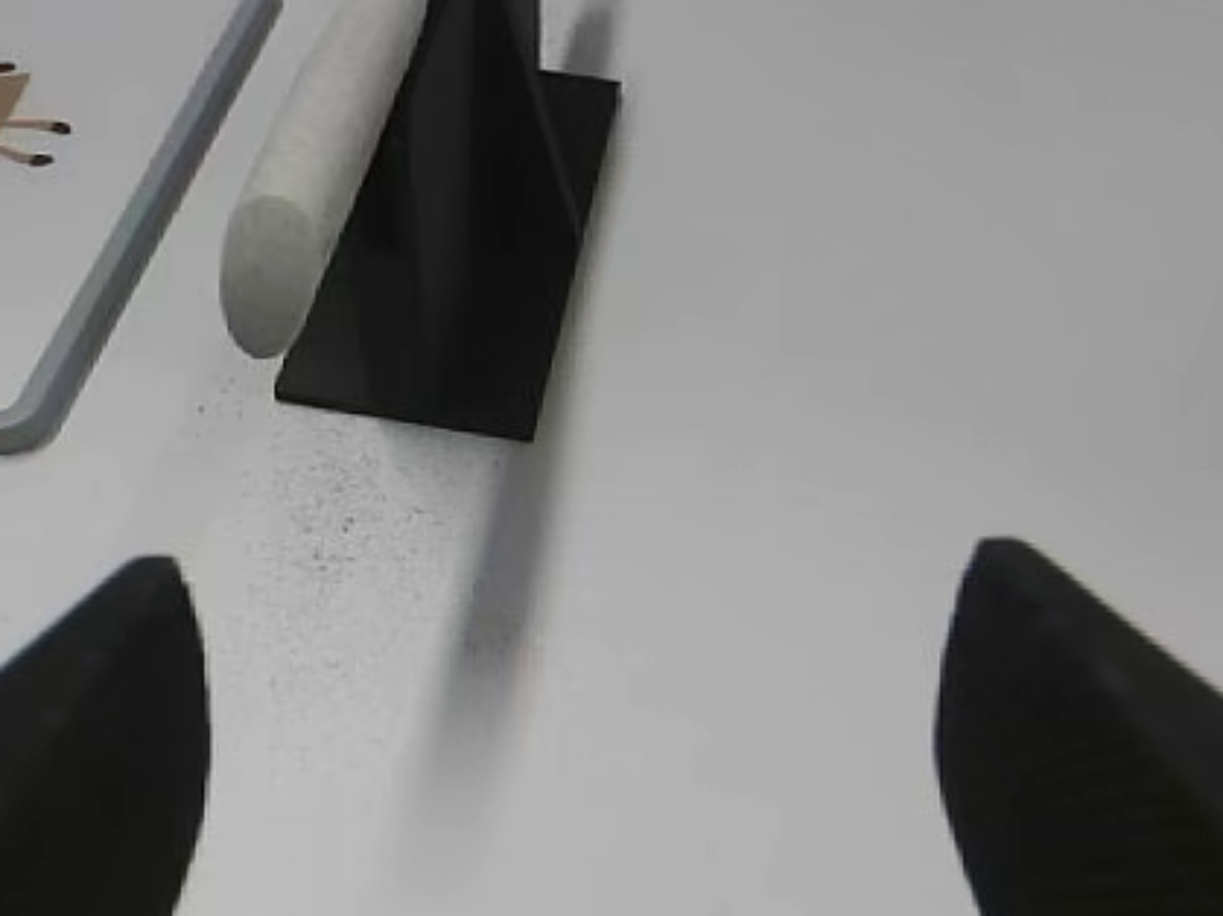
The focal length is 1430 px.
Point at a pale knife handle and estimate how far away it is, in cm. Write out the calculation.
Position in the image: (290, 214)
Edges: (284, 103), (378, 142)
Apparent size = sqrt((378 - 284)^2 + (142 - 103)^2) = 102 px
Real size: about 2.1 cm
Depth = focal length * real size / apparent size = 1430 * 2.1 / 102 = 29.4 cm
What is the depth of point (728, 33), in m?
0.531
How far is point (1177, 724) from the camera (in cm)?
8.9
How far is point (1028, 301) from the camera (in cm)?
45.5
